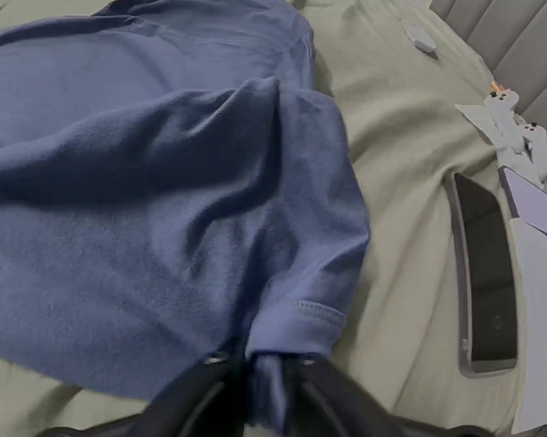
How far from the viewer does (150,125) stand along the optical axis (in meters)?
0.124

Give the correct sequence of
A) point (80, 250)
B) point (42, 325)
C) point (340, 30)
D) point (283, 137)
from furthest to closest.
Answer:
point (340, 30), point (283, 137), point (80, 250), point (42, 325)

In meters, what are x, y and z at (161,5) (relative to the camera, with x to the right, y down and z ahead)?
(-0.124, -0.243, 0.224)

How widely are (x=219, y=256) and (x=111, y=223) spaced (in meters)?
0.060

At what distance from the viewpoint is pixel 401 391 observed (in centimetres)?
11.8

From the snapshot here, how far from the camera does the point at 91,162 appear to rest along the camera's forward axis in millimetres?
117

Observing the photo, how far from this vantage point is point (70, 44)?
183 mm

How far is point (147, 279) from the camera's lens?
112mm

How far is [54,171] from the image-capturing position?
111mm

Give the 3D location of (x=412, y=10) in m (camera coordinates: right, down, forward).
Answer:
(0.392, -0.587, 0.538)

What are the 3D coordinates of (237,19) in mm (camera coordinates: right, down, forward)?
(-37, -213, 234)

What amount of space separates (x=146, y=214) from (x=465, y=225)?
0.719 ft

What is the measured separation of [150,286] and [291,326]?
0.065 metres

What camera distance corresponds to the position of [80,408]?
80mm

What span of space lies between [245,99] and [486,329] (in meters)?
0.219

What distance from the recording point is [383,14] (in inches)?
15.91

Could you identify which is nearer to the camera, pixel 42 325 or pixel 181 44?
pixel 42 325

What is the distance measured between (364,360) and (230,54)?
246mm

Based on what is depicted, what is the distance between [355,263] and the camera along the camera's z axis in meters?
0.124

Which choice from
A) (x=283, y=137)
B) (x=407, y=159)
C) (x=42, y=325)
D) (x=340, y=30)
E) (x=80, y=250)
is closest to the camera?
(x=42, y=325)

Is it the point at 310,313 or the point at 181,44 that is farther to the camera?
the point at 181,44

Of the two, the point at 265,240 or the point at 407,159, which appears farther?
the point at 407,159
